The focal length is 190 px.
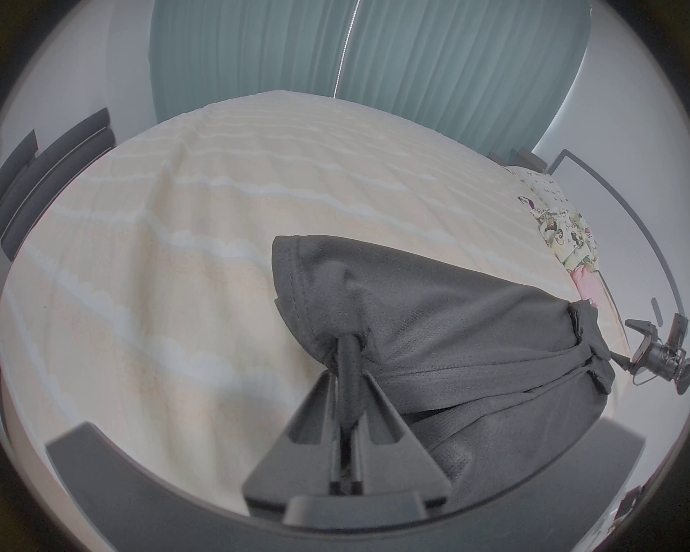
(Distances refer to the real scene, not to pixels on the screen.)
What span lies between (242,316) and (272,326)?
1.8cm

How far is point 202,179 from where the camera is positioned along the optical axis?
5.91 inches

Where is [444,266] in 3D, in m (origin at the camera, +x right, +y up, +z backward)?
(0.083, 0.008, -0.142)

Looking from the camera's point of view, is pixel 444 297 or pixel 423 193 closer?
pixel 444 297

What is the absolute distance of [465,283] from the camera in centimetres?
14.2

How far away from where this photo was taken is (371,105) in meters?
1.019

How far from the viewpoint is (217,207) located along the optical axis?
133mm

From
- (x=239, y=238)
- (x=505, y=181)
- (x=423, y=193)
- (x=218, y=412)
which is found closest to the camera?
(x=218, y=412)

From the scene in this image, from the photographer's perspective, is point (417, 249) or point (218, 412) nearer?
point (218, 412)

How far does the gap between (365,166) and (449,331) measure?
227 mm

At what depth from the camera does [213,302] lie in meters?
0.092

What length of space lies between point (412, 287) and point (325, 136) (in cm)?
30.1

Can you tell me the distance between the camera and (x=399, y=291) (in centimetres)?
12.2

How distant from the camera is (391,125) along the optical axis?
1.721ft

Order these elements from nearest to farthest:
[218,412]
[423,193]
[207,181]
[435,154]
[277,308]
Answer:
[218,412]
[277,308]
[207,181]
[423,193]
[435,154]

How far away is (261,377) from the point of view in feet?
0.257

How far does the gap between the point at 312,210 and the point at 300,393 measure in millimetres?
135

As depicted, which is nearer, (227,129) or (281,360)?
(281,360)

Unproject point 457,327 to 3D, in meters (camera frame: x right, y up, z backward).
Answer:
(0.081, -0.037, -0.117)

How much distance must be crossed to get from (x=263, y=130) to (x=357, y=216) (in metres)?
0.263

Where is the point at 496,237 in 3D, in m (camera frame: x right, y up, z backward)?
(0.227, 0.057, -0.225)

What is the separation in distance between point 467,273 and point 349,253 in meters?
0.109

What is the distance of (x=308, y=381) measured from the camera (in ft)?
0.272
